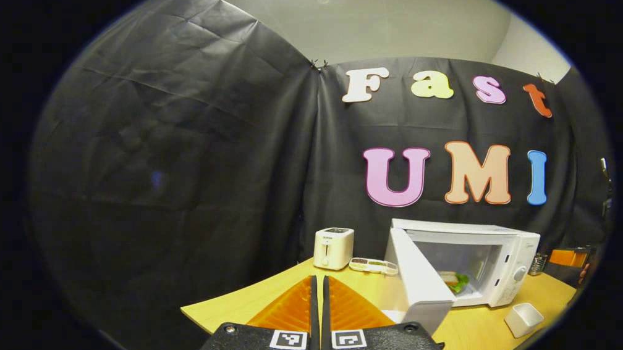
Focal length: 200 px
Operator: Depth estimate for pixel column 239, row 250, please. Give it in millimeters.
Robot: Roughly 630 millimeters.
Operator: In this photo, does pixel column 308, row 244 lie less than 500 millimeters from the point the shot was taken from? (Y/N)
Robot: N
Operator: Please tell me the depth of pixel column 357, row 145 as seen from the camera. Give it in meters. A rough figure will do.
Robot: Its depth is about 0.94 meters.
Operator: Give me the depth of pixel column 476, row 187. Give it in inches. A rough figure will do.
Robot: Roughly 24 inches.
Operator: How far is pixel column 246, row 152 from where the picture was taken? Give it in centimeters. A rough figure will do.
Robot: I'd say 70 centimeters.
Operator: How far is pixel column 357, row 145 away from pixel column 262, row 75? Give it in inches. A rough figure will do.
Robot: Somewhere around 23 inches.
